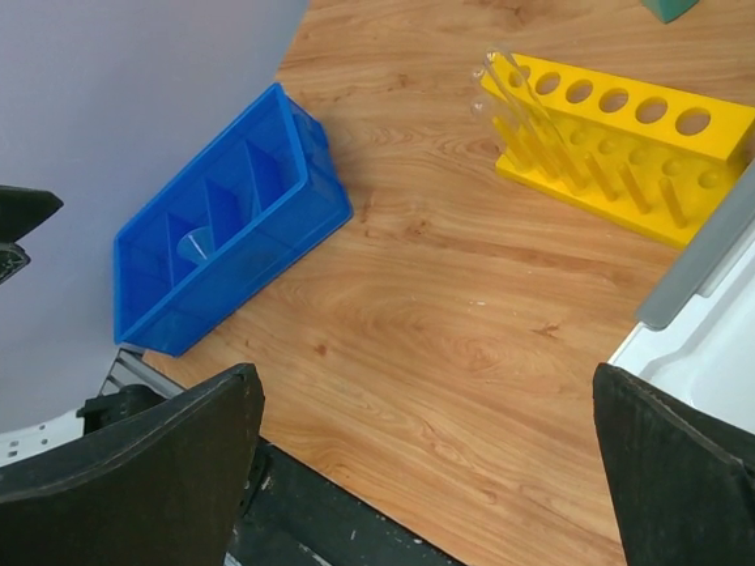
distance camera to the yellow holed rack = 40.5 cm
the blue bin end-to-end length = 37.1 cm
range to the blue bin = 61.1 cm
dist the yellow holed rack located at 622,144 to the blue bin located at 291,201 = 35.5 cm
